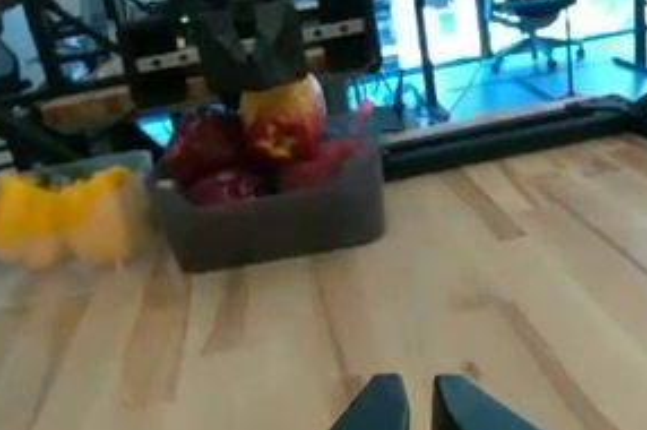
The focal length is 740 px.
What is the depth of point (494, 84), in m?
3.86
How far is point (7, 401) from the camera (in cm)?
47.5
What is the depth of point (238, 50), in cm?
51.5
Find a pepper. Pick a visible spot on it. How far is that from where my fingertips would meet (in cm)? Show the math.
Where the fingertips would meet: pixel (435, 421), depth ≈ 10.9 cm
Pepper: pixel (21, 204), depth ≈ 63.0 cm
Ahead = object depth - fingertip depth = 63.0 - 10.9 = 52.1 cm
Right of the fingertips ≈ -30.4 cm
Down from the fingertips ≈ -9.6 cm
Total distance = √(ahead² + right² + down²) = √(52.1² + (-30.4)² + (-9.6)²) = 61.1 cm
